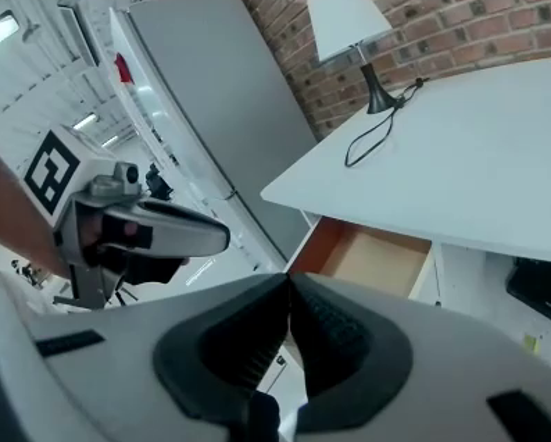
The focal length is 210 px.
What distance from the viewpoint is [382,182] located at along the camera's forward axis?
0.859 ft

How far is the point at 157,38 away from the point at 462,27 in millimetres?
997

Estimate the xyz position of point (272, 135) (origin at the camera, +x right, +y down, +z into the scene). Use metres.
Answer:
(-0.016, -0.367, 0.854)

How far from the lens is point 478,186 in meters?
0.16

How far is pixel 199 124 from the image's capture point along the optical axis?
0.69 meters

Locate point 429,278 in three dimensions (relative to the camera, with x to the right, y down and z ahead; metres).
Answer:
(0.240, 0.103, 0.290)

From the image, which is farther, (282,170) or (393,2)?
(282,170)

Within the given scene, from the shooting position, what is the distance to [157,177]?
517.1cm

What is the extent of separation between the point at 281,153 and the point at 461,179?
30.71 inches

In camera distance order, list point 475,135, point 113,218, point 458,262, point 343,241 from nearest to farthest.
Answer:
point 113,218, point 475,135, point 458,262, point 343,241

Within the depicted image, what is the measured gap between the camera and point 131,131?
5.18m

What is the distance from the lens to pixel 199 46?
60.8 cm

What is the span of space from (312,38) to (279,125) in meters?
0.41

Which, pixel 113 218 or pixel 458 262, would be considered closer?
pixel 113 218

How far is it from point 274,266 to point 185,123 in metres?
0.72

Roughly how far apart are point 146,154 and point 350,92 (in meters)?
6.53

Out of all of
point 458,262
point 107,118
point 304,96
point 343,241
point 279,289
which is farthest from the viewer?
point 107,118

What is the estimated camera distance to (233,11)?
0.63 meters

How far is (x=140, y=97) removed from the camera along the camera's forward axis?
78.9cm

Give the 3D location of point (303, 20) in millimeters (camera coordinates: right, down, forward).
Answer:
(98, -789, 589)

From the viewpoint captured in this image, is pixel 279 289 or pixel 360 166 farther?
pixel 360 166

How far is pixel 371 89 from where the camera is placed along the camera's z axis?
47.0 centimetres

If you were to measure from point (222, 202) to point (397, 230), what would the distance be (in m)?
0.76
